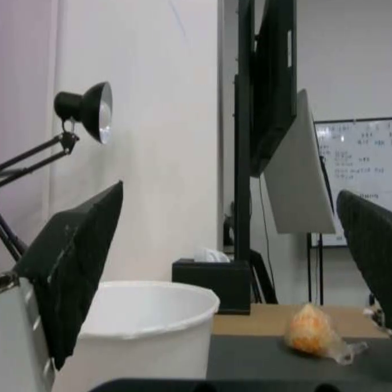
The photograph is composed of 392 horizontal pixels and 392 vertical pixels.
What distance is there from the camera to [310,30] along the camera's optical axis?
2891mm

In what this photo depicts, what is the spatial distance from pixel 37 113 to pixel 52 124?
1.82 inches

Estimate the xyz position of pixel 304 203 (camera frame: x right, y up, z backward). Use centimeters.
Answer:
(71.5, -3.7, -179.4)

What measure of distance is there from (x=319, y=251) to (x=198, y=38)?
160.5 centimetres

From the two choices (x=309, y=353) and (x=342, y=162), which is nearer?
(x=309, y=353)

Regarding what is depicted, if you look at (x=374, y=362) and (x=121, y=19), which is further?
(x=121, y=19)

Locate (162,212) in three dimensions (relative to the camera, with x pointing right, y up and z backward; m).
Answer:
(-0.101, -0.039, -0.851)

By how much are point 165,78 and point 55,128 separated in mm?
378

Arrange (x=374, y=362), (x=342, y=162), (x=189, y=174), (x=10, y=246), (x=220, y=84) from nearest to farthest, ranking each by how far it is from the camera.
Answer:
(x=374, y=362)
(x=10, y=246)
(x=189, y=174)
(x=220, y=84)
(x=342, y=162)

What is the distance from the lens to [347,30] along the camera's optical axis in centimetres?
284.0

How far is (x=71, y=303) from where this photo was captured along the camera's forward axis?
3.54 inches

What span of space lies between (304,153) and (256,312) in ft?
3.916

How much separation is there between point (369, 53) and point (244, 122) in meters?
2.594

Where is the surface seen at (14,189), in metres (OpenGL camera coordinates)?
(-0.551, 0.014, -0.855)

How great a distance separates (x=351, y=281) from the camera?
2.768 m

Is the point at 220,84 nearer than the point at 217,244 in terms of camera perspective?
No

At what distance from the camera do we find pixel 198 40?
88.1 cm

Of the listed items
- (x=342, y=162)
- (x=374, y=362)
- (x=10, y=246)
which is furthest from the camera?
(x=342, y=162)

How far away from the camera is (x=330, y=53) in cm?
283.4

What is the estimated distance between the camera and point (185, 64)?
87.9 cm

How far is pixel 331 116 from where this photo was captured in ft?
9.056

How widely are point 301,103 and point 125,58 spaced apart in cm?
112.5

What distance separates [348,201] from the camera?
0.118 metres
